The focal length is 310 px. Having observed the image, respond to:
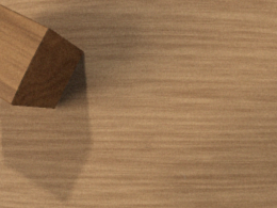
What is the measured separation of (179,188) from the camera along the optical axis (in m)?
0.16

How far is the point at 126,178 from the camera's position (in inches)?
6.45

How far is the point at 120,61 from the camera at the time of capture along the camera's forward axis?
0.17m

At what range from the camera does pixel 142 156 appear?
0.16 m

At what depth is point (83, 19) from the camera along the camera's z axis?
172 mm
